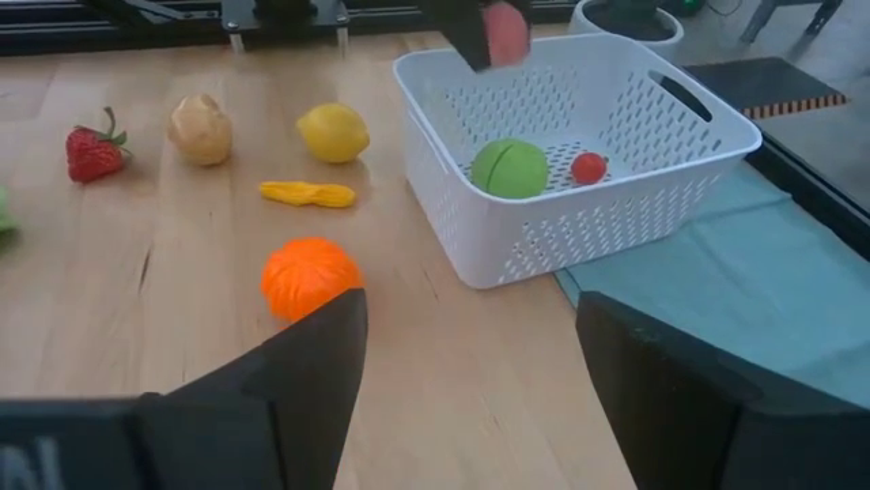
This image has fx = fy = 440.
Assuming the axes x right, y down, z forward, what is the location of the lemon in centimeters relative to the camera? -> (-7.2, -7.9, 32.0)
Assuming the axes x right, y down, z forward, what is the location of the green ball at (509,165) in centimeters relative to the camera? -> (5.0, -5.0, 29.6)
